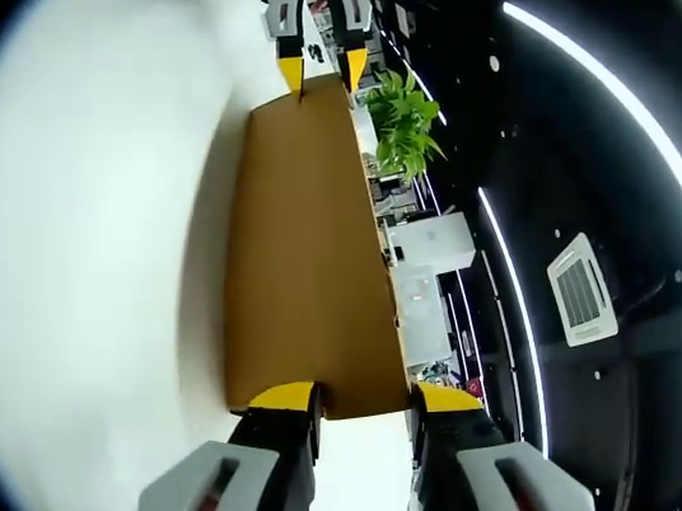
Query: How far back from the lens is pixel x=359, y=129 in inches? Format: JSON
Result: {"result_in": 28.9}
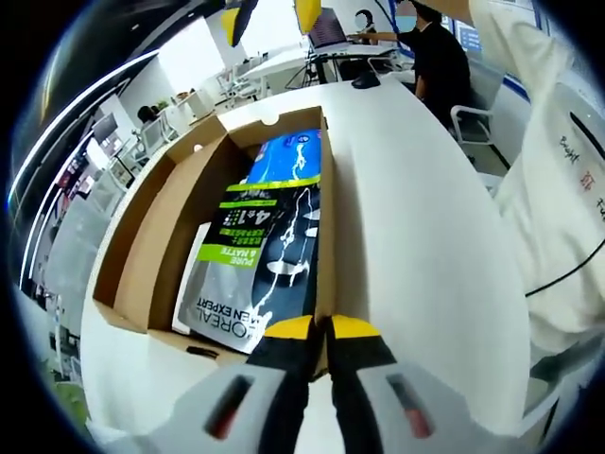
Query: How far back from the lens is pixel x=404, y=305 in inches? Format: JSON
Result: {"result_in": 6.5}
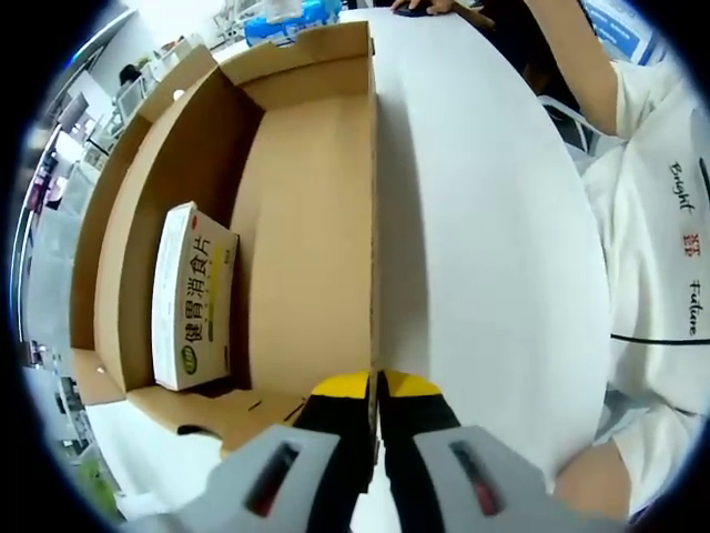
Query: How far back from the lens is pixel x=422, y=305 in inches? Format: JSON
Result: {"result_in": 6.1}
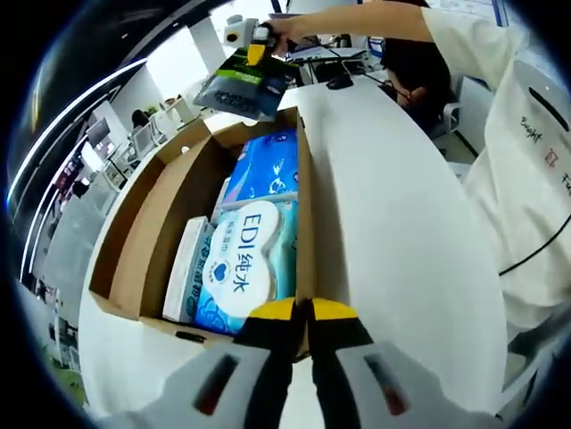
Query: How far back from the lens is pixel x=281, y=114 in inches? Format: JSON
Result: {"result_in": 9.8}
